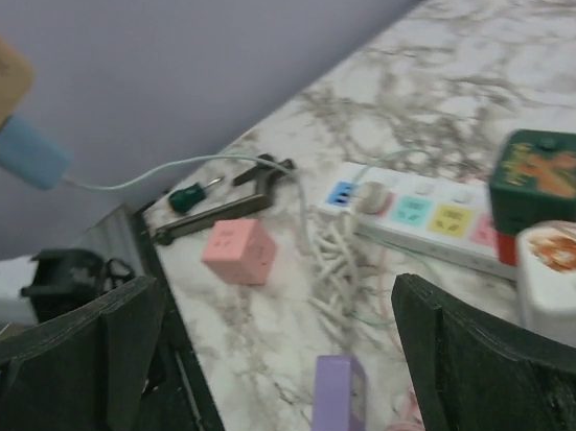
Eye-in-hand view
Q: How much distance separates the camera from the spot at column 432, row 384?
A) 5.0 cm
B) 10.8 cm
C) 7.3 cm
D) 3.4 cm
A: B) 10.8 cm
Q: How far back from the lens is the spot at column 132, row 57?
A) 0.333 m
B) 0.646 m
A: B) 0.646 m
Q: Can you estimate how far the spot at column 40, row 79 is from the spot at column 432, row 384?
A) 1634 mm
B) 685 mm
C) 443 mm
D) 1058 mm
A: B) 685 mm
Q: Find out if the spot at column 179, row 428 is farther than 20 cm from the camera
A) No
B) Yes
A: B) Yes
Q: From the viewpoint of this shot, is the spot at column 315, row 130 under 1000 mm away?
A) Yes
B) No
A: A) Yes
